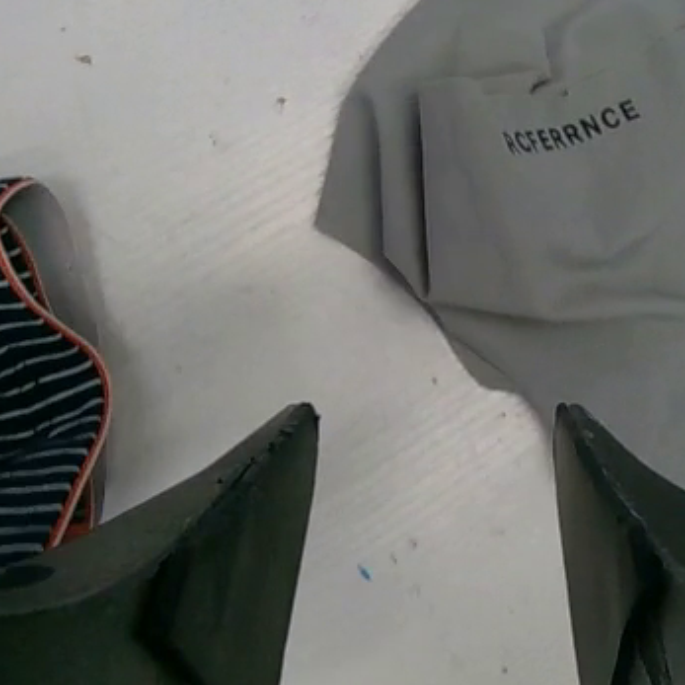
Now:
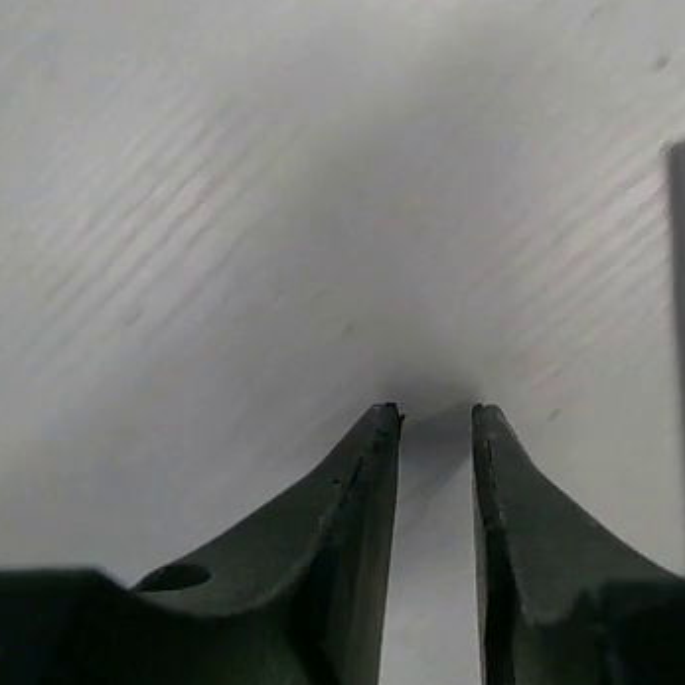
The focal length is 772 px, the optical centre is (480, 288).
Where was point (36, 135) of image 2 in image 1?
[289, 250]
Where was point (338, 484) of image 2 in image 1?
on the gripper
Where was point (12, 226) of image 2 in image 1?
[260, 296]
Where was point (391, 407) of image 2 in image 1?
on the gripper
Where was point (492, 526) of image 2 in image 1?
on the gripper
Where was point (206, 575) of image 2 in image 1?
on the gripper
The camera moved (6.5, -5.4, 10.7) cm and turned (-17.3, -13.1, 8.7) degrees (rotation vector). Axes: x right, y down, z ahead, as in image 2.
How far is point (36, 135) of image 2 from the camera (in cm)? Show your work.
Same point in image 1: (289, 250)
Lens distortion: small
Without the rotation = (289, 250) rotated by (17.3, 13.1, -8.7) degrees = (442, 28)
Parallax in x = 442 − 36 = 406 px
Pixels from centre = 442 − 480 = -38 px
Depth = (focal length × move right − pixels from centre × move ahead) ÷ parallax = (772 × 6.5 − (-38) × 10.7) ÷ 406 = (5018 − (-406.6)) ÷ 406 = 5424.6 ÷ 406 = 13.4 cm
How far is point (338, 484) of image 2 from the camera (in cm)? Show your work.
Same point in image 1: it moves with the camera, so can't triangulate
Depth by eye ≈ 10.0 cm
